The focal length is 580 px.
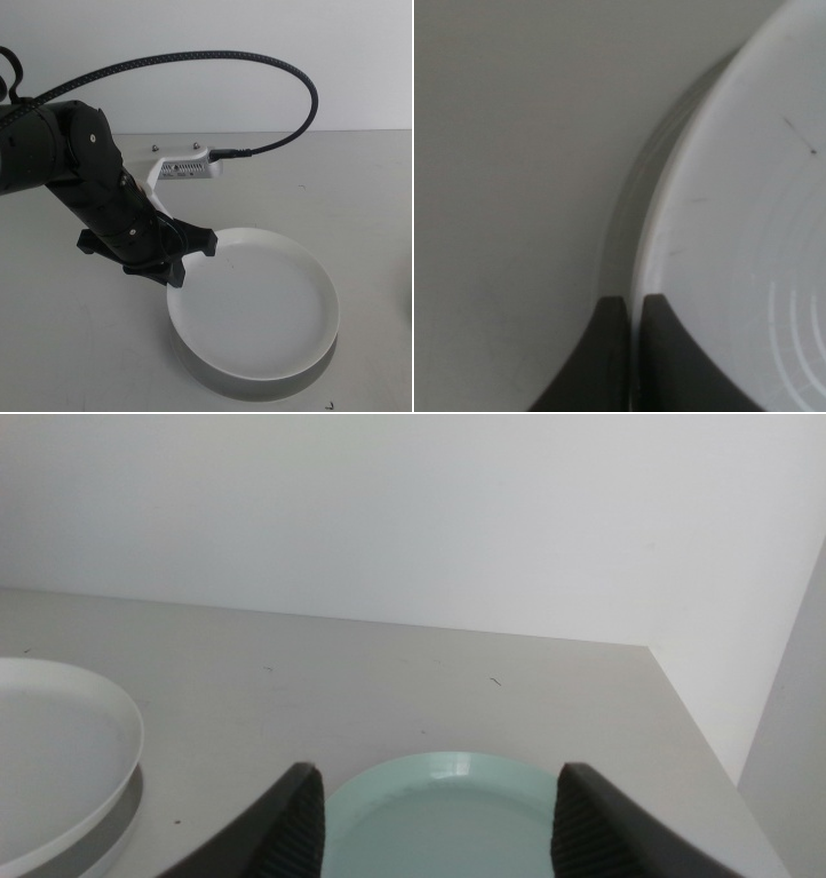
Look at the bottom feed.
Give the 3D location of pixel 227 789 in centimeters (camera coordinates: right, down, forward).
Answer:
(-12.6, 9.8, 39.5)

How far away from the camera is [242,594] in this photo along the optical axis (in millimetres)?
674

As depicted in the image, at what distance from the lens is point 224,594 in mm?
676

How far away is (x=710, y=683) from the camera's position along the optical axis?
66.9 cm

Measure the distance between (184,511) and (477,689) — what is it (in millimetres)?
370

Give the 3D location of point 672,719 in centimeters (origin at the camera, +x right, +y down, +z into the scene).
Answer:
(22.8, 6.6, 51.9)

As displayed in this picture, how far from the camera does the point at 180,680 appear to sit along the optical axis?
20.57 inches

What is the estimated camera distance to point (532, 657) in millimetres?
615

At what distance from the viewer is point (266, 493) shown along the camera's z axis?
2.026ft

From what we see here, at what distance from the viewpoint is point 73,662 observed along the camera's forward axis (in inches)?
21.32

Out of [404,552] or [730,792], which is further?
[404,552]

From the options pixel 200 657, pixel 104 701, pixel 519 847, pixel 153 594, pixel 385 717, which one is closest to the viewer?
pixel 519 847

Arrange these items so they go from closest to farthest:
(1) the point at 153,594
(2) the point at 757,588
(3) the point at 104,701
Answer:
(3) the point at 104,701 → (2) the point at 757,588 → (1) the point at 153,594

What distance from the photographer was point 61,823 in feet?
1.16

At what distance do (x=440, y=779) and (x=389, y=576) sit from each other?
0.30 m

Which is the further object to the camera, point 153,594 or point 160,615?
point 153,594

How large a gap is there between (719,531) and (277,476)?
1.496 ft

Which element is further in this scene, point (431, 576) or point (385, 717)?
point (431, 576)

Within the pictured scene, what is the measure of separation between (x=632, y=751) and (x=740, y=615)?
26.6 centimetres

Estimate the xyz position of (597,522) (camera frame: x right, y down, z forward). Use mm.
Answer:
(190, -125, 601)

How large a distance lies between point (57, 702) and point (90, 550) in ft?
0.98

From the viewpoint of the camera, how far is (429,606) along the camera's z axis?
2.163 feet
